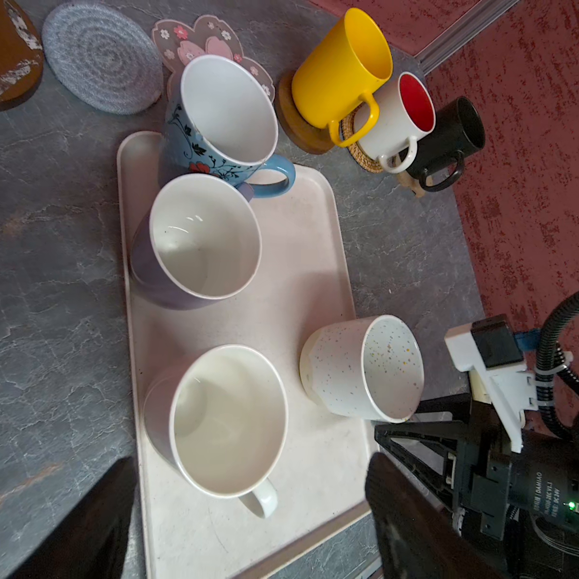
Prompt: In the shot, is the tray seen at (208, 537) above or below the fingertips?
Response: Below.

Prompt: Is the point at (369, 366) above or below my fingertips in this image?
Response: Above.

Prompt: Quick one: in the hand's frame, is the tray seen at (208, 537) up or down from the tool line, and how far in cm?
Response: Down by 21.0 cm.

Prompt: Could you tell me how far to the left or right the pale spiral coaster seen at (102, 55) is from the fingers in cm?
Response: Left by 13.9 cm.

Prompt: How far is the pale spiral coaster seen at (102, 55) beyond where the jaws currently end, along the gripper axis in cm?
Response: 30.0 cm.

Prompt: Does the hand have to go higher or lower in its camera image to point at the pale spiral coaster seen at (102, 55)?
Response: Up.

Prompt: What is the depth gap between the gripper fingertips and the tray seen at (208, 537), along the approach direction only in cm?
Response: 9.2 cm.

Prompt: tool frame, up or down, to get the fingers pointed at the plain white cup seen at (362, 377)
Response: Down.

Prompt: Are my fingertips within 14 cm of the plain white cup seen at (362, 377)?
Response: No.

